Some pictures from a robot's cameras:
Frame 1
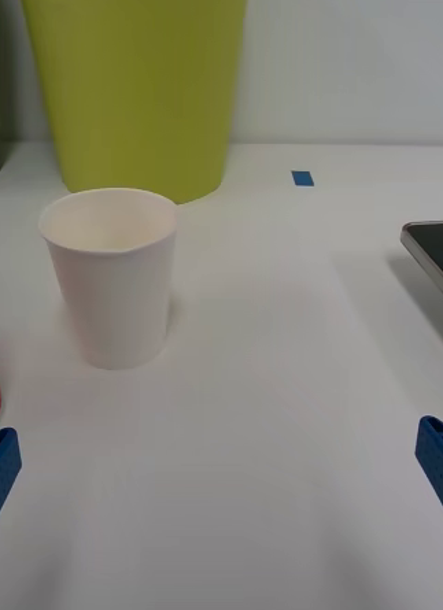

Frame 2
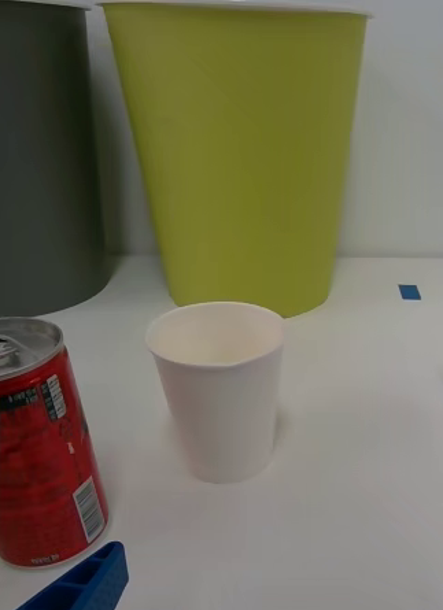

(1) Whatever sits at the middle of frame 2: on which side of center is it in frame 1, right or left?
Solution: Left
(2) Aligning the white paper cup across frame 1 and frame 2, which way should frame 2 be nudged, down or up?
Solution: Up
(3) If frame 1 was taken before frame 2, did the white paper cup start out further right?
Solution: No
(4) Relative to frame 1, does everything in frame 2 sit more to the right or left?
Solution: Right
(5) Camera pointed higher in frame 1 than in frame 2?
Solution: No
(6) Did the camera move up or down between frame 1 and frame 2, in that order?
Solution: Up
